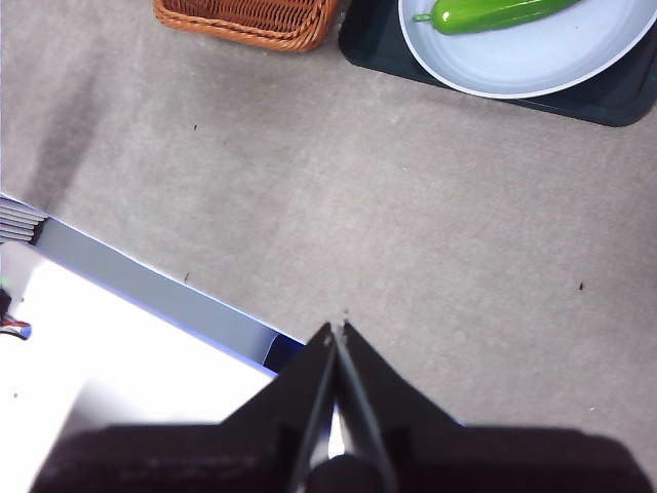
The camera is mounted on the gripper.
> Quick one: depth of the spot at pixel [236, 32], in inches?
16.2 inches
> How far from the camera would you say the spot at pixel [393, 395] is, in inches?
3.5 inches
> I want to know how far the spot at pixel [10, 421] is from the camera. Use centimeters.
50.5 centimeters
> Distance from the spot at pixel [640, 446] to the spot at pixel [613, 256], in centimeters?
13.0 centimeters
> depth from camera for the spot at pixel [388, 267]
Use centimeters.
39.1 centimeters
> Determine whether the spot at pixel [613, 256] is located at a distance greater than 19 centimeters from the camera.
Yes
